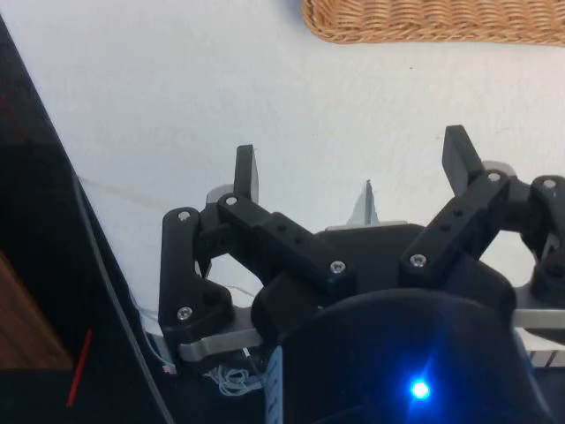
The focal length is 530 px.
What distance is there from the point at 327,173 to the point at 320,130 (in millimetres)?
70

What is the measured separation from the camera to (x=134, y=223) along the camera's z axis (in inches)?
30.28

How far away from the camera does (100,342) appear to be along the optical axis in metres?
1.137

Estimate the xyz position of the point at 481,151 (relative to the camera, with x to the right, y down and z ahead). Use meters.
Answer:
(0.243, -0.086, 0.665)

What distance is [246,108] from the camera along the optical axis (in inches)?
24.52

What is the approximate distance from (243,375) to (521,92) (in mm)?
708

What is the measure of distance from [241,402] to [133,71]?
2.442 ft

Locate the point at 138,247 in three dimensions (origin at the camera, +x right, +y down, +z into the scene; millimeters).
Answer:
(-219, 39, 808)

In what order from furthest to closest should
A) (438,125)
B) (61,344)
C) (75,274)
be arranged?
1. (75,274)
2. (61,344)
3. (438,125)

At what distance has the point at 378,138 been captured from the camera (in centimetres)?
65.3

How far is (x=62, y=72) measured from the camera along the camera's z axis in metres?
0.594

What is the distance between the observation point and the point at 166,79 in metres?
0.597

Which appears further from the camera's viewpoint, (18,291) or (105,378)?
(105,378)

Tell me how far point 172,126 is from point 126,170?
0.100 meters

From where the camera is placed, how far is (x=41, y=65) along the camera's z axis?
0.588 metres

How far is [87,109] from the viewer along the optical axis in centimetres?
62.7

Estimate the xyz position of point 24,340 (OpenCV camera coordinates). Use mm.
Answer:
(-505, 231, 1053)

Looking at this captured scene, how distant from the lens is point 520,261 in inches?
32.16

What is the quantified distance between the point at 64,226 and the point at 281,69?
34.27 inches

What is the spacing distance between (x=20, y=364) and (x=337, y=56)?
941 millimetres

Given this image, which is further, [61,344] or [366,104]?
[61,344]

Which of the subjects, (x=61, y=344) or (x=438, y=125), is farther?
(x=61, y=344)

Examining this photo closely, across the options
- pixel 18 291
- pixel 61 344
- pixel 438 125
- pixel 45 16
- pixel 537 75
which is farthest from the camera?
pixel 61 344
